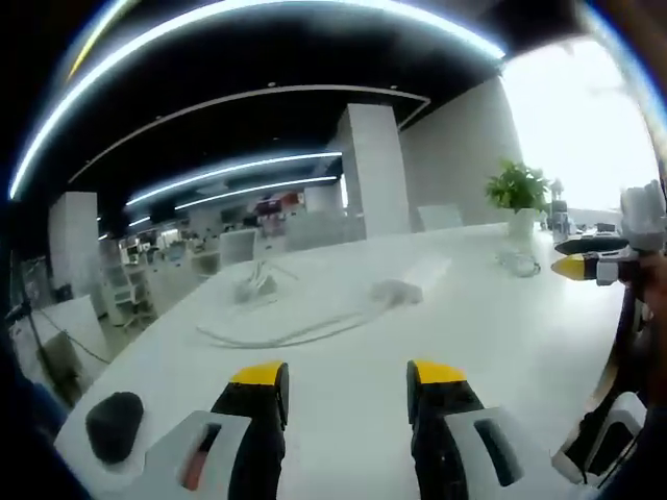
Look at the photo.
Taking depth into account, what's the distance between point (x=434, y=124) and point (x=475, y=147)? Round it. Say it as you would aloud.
ninety-five centimetres
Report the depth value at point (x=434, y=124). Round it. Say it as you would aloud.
two hundred eighty-three centimetres
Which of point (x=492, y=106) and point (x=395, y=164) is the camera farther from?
point (x=395, y=164)
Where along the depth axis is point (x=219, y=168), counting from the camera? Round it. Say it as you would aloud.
three hundred fifty-three centimetres
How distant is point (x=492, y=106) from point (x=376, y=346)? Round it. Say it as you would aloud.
three hundred six centimetres
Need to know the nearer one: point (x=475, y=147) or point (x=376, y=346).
point (x=376, y=346)
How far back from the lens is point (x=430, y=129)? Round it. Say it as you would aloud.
two hundred ninety-three centimetres
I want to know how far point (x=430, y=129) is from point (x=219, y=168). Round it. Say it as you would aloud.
three hundred eighty-seven centimetres
